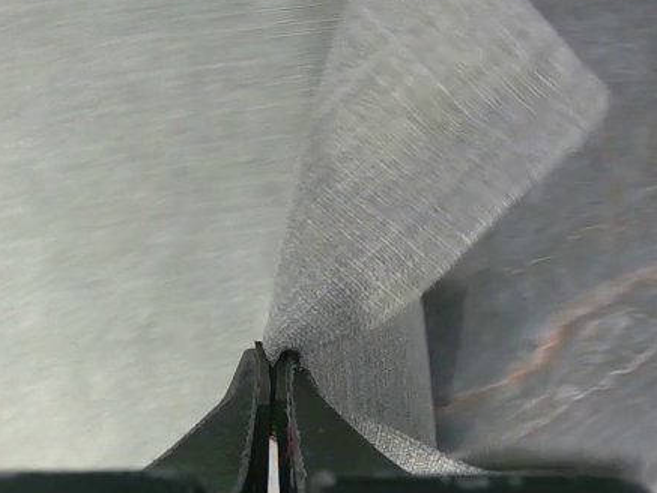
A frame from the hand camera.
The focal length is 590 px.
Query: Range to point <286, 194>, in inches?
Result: Approximately 8.4 in.
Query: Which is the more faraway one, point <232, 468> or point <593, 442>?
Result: Point <593, 442>.
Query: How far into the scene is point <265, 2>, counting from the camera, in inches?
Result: Approximately 7.7 in.
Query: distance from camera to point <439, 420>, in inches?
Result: Approximately 9.9 in.
